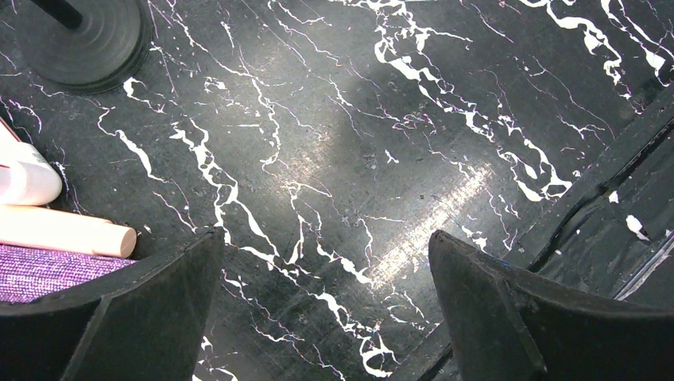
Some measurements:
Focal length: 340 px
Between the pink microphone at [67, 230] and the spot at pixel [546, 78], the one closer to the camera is the pink microphone at [67, 230].
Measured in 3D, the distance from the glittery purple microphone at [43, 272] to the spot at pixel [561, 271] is 41.5 centimeters.
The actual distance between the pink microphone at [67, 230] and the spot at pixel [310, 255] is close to 19.1 centimeters.
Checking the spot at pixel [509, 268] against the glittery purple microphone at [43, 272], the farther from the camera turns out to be the glittery purple microphone at [43, 272].
